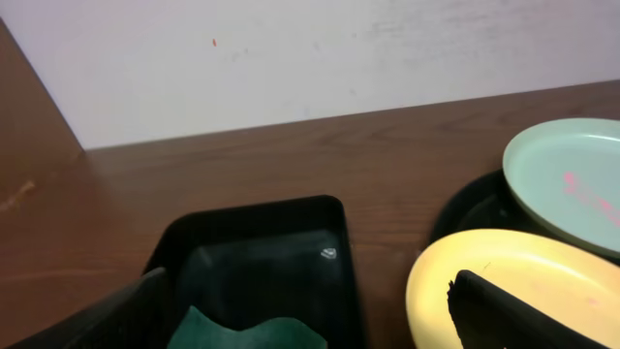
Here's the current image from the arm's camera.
Q: Do you know how far the fingertips are from the wet yellow plate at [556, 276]?
A) 39.3 cm B) 15.5 cm C) 24.7 cm
A: C
